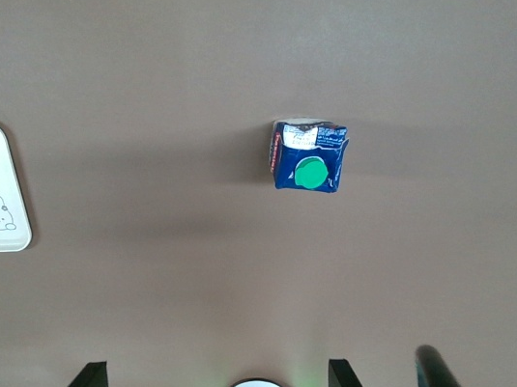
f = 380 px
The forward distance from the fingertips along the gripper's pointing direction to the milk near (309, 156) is 22 cm.
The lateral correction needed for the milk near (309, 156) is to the right.
